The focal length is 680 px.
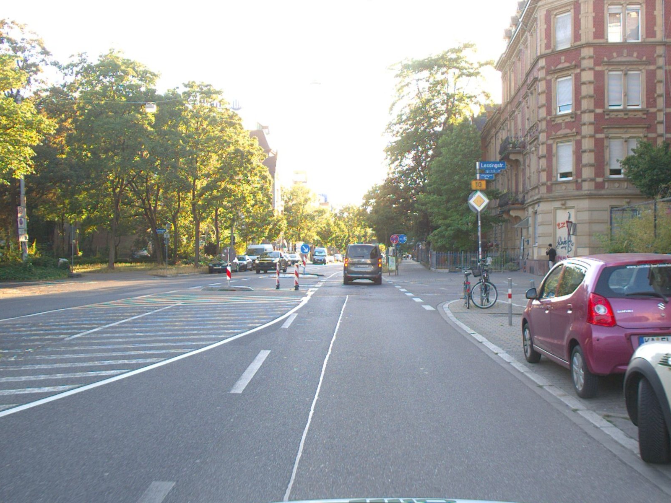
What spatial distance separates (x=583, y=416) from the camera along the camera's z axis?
21.1ft

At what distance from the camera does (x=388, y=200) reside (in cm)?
6825

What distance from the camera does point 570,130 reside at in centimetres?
3723

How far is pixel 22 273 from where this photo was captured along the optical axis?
3941 centimetres

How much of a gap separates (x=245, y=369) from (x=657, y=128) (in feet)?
111

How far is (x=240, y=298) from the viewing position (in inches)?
824

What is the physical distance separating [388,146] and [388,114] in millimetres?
4547

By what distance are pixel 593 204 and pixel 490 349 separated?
2853 centimetres

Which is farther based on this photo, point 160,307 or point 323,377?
point 160,307

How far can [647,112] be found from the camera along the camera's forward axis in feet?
118

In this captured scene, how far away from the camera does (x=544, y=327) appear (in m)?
8.76

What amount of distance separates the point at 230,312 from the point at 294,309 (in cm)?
174

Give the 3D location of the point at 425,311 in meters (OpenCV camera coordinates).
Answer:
(2.33, 1.47, 17.34)

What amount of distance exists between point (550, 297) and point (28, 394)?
6175 mm

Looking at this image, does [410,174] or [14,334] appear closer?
[14,334]

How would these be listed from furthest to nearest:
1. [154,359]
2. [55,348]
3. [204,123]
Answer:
[204,123], [55,348], [154,359]

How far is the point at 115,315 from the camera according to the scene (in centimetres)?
1550

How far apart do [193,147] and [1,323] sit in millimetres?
38584

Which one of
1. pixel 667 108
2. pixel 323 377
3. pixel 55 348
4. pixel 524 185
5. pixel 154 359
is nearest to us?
pixel 323 377

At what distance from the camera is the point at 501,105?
177 feet

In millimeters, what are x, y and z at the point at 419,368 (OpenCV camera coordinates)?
(1110, 1470, 8882)

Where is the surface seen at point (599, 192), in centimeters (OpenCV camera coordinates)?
(1435, -305, 3626)

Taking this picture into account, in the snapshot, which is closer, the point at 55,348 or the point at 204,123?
the point at 55,348
